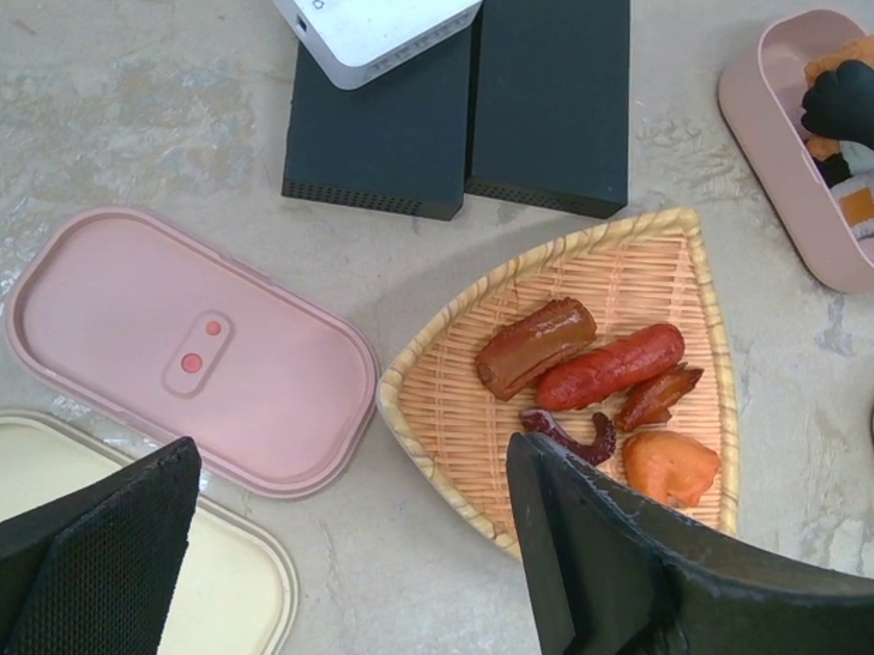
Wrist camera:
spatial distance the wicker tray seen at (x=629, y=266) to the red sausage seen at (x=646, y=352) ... 54mm
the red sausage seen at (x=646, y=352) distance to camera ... 338mm
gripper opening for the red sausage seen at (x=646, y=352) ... 26mm
